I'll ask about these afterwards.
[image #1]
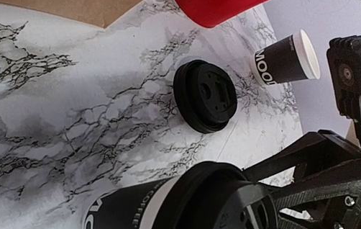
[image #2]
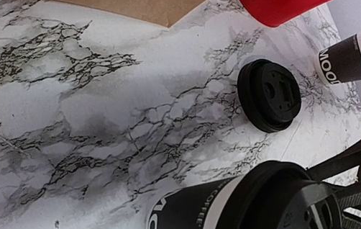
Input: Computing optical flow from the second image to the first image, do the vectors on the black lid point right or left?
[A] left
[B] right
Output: A
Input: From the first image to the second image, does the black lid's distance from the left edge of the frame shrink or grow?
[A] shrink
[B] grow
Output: B
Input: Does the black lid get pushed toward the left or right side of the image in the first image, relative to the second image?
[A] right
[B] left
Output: B
